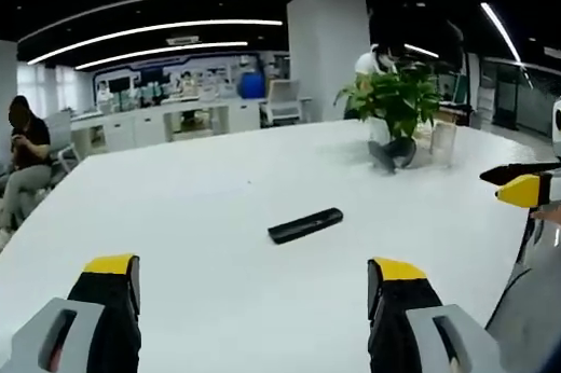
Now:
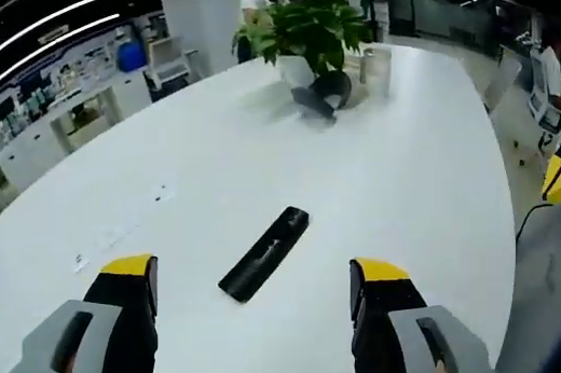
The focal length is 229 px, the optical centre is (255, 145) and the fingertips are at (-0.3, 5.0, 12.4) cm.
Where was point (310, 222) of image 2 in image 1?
[342, 220]
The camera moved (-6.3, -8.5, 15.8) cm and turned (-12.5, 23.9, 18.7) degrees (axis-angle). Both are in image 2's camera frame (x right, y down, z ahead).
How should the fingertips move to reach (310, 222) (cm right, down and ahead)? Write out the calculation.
In image 1: (342, 220)
Lens distortion: small
With the camera's turn undone = (342, 220) rotated by (12.5, -23.9, -18.7) degrees = (252, 151)
Parallax in y = 151 - 222 = -71 px
Pixels from centre = 151 - 145 = 6 px
Depth = (focal length * move down - pixels from centre * move ahead) / parallax = (229 * (-8.5) - 6 * 15.8) / (-71) = (-1946.5 - 94.8) / (-71) = -2041.3 / (-71) = 28.8 cm
Right of the camera: about 7.3 cm
Down from the camera: about 10.3 cm
Offset = (right, down, depth) - fingertips = (7.3, 10.3, 28.8) - (-0.3, 5.0, 12.4) = (7.6, 5.3, 16.4) cm
Between the fingers? no
